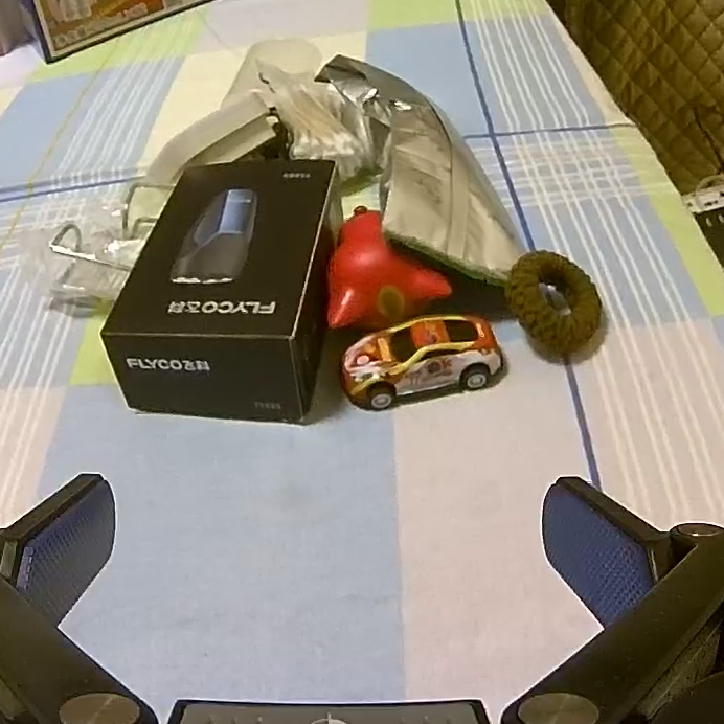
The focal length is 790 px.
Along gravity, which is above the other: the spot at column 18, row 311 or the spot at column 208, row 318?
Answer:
The spot at column 208, row 318.
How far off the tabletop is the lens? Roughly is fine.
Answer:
~25 cm.
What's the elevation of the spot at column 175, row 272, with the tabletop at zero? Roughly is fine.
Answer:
~4 cm.
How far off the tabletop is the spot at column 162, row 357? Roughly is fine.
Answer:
~3 cm.
